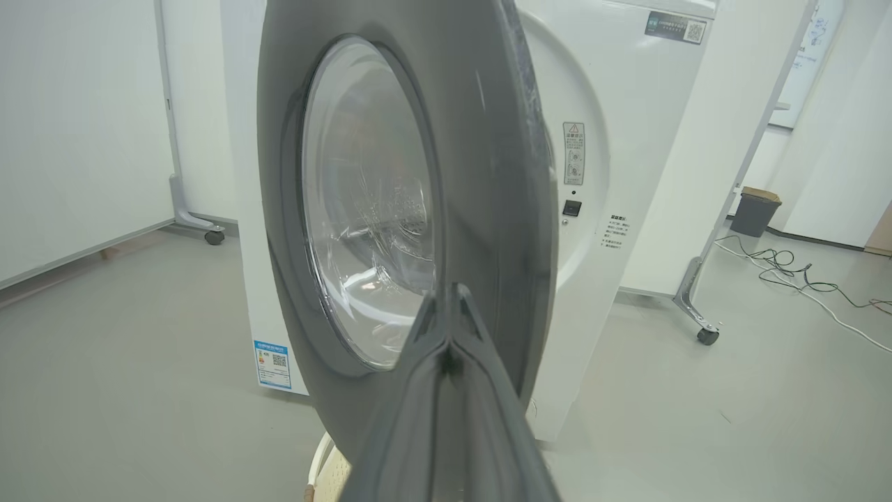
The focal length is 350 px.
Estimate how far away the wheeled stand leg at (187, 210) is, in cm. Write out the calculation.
Physical size ~ 24.4 cm
Endpoints: (171, 192), (218, 245)
Size in pixels = sqrt((218 - 171)**2 + (245 - 192)**2) = 71 px
Depth = focal length * physical size / size in pixels = 350 * 24.4 / 71 = 120.3 cm
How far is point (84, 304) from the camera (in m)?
0.853
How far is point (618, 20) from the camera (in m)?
0.380
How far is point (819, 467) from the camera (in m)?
0.679
